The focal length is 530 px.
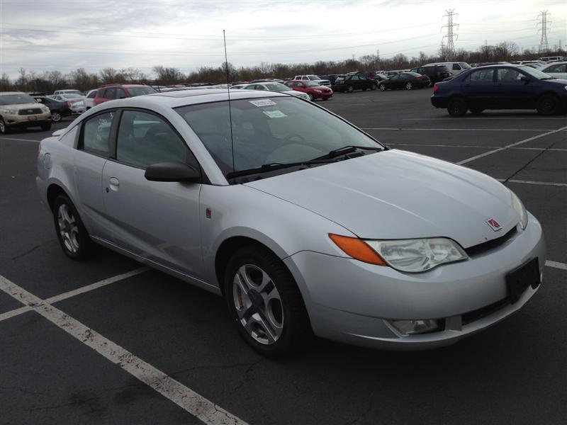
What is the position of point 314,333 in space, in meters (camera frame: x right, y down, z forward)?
(0.17, 0.67, 2.90)

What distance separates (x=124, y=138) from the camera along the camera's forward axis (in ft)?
14.0

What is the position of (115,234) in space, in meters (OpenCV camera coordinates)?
(-1.37, 0.18, 4.27)

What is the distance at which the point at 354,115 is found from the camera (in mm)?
22016

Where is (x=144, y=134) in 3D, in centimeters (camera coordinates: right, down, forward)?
(-108, -60, 408)

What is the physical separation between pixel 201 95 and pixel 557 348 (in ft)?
9.94

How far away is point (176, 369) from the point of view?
3148 mm

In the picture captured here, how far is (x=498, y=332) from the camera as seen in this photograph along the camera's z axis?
3307mm

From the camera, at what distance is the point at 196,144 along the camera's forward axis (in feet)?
11.6

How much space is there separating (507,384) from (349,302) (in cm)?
98

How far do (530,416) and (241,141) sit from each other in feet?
7.78

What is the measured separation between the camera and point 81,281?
464 cm

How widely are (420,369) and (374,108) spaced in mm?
22952

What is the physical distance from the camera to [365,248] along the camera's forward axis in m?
2.63

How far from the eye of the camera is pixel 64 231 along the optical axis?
5168mm

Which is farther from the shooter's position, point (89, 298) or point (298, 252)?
point (89, 298)

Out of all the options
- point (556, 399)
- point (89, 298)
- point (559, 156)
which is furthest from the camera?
point (559, 156)

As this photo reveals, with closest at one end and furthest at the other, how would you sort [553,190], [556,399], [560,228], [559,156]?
[556,399] < [560,228] < [553,190] < [559,156]

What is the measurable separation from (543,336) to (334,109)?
24254 millimetres

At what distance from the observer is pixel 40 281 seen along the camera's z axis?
15.5ft

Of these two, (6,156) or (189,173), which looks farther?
(6,156)

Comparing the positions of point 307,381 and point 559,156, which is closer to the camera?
point 307,381

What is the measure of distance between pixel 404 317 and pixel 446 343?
0.90 ft
